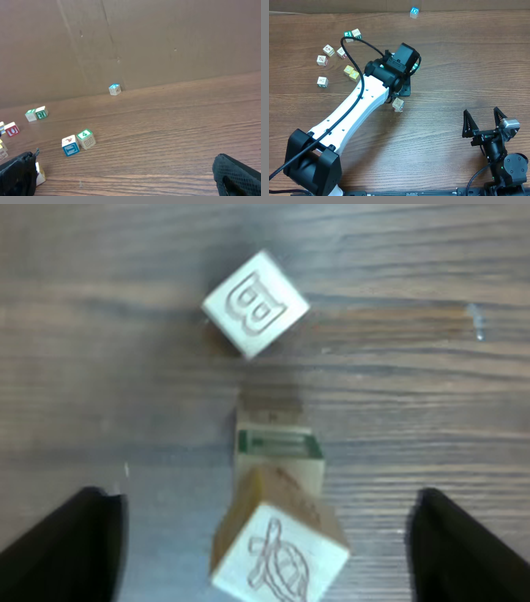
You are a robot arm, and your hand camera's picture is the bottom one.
> How far must you still advance to be level with the green-printed cube near (278, 443)?
A: 136 mm
B: 75 mm
C: 247 mm
B
> What's the along-axis gap between the gripper tips and the top cube near (281, 560)?
A: 50 mm
B: 30 mm
C: 18 mm
B
> does the gripper's pointing line pass within 20 mm of the top cube near (281, 560)
A: No
B: Yes
A
> With respect to the gripper, is the green-printed cube near (278, 443) located on the left or on the right?
A: right
B: left
A
